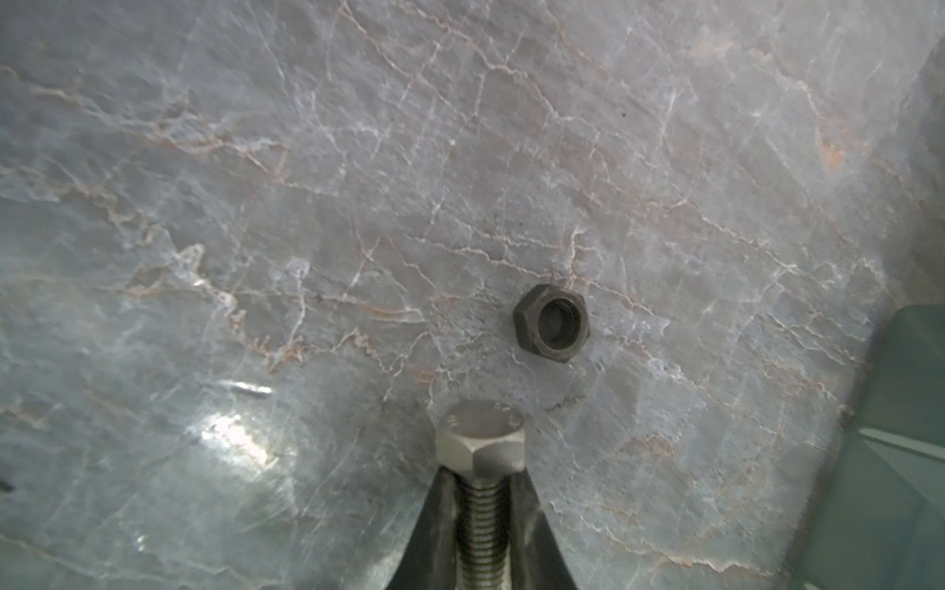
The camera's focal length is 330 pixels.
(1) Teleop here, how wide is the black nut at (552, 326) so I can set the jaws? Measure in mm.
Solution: 24 millimeters
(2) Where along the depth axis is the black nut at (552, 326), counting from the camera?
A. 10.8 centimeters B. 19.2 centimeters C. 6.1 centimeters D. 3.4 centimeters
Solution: A.
